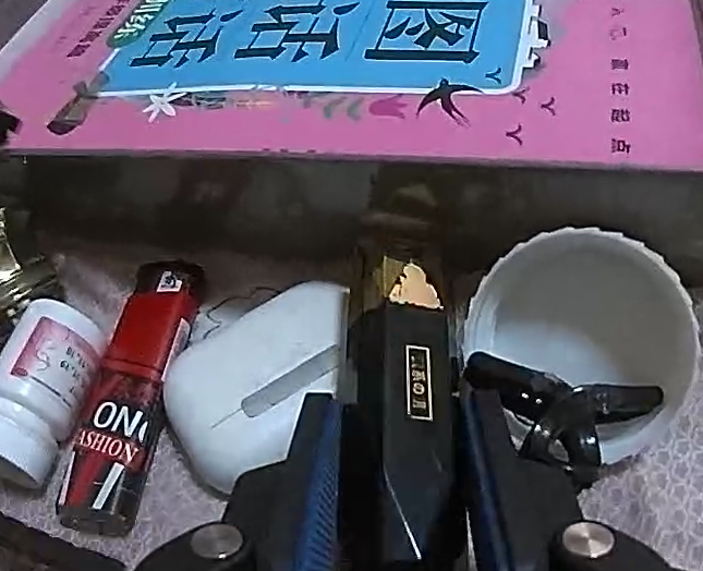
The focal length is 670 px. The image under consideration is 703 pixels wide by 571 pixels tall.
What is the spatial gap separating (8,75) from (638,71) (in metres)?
0.267

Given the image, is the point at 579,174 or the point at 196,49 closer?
the point at 579,174

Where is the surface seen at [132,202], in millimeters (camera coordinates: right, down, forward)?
(-63, -23, 184)

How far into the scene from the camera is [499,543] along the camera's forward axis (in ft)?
0.266

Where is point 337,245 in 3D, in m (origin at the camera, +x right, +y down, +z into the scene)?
(-0.004, -0.010, 0.175)

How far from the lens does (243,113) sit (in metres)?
0.214

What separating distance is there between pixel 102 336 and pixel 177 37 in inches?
5.51

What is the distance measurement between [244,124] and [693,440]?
161mm

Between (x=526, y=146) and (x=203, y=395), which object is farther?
(x=526, y=146)

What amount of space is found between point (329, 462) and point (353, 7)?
18.9 centimetres

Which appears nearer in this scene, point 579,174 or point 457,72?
point 579,174

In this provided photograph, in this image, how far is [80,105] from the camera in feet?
0.803

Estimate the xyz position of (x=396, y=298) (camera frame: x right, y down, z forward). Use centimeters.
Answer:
(0.9, 0.3, 13.2)

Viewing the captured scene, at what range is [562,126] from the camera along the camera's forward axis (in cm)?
17.9

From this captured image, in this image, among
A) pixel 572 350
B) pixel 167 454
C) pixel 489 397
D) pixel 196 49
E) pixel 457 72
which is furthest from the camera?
pixel 196 49

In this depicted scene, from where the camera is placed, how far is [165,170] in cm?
16.6

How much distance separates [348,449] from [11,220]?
0.133m

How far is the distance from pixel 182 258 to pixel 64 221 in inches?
1.81

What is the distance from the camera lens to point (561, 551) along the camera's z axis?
0.075 meters

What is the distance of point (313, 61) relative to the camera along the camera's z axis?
0.223 metres

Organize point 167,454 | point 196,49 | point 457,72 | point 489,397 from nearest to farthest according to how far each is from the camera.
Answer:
point 489,397 → point 167,454 → point 457,72 → point 196,49

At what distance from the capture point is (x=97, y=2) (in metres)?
0.298

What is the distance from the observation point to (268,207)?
169mm
